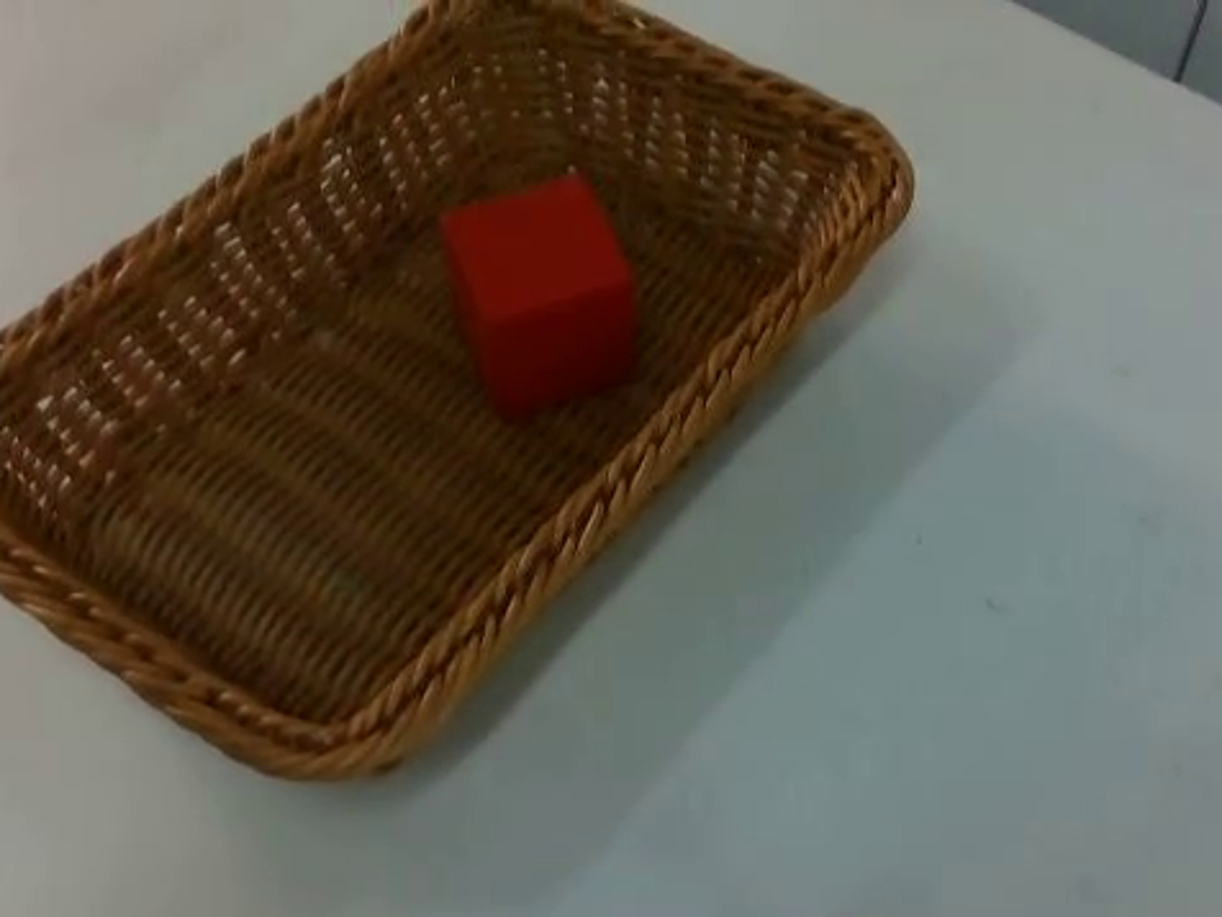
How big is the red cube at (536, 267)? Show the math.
Actual size ≈ 6.5 cm
Opposite edges: (513, 195), (579, 395)
Size in the image = √((579 − 513)² + (395 − 195)²) = 211 px
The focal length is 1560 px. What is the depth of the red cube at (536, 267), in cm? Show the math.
Depth = focal length × actual size ÷ size in the image = 1560 × 6.5 ÷ 211 = 48.1 cm
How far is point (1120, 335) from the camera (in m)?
0.549
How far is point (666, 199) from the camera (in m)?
0.564
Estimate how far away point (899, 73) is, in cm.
61.8
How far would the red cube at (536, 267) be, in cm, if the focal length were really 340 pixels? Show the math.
Depth = focal length × actual size ÷ size in the image = 340 × 6.5 ÷ 211 = 10.5 cm
